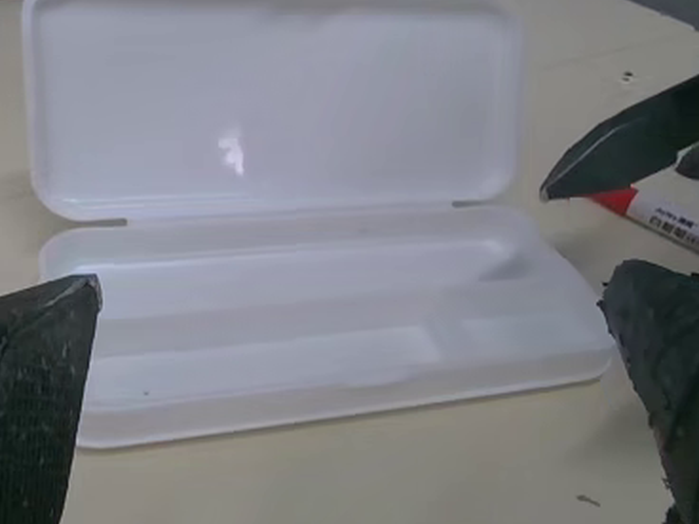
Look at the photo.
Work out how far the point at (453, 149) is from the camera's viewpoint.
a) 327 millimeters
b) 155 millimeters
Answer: a
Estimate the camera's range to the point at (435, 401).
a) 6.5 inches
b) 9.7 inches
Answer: b
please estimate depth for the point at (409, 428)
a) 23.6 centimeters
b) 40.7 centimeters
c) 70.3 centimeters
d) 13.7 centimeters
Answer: a
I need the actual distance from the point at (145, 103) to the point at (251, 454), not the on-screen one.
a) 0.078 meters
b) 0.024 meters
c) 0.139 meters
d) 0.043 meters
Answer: c
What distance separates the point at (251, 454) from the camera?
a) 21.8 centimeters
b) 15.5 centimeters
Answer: a
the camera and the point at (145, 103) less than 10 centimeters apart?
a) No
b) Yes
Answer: a
